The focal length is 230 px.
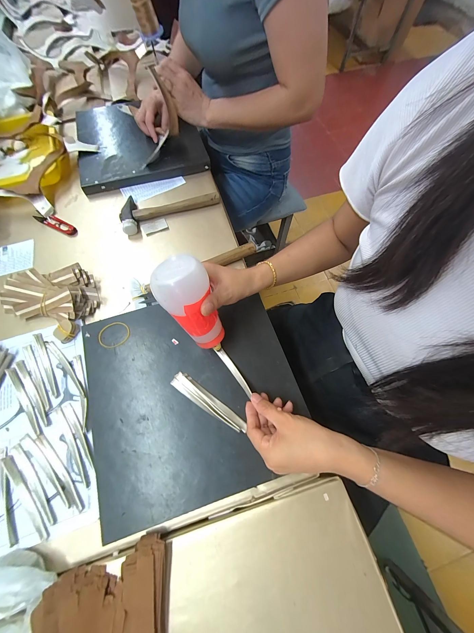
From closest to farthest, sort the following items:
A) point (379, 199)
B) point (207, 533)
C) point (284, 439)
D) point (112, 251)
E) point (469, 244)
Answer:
point (469, 244), point (379, 199), point (284, 439), point (207, 533), point (112, 251)

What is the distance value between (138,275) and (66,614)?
44.7 cm

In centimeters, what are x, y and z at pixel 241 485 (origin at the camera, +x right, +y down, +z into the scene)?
(0.6, 22.1, 30.5)

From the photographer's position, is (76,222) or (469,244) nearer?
(469,244)

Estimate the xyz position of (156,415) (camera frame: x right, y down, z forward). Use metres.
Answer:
(-0.118, 0.144, 0.337)

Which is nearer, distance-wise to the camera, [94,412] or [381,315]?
[381,315]

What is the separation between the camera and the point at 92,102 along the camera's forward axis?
25.99 inches

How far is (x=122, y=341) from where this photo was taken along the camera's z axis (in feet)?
1.230

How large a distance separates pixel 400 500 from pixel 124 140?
33.06 inches

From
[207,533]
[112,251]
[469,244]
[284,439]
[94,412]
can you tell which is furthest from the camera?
[112,251]

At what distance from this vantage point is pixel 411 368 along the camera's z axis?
0.691ft

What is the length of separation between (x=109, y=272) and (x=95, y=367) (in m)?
0.191

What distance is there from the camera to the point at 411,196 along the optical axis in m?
0.183

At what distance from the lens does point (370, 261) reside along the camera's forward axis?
230mm

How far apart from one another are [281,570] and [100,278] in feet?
1.719

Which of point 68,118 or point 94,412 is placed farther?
point 68,118

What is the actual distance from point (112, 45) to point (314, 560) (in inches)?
57.84

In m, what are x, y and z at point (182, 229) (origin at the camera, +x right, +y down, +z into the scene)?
(-0.120, -0.188, 0.495)

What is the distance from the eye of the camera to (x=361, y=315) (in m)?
0.250

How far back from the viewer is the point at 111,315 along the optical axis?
0.424 m

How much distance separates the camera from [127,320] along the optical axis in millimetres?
388

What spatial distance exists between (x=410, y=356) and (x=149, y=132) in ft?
2.237

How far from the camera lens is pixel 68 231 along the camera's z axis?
47.7 centimetres
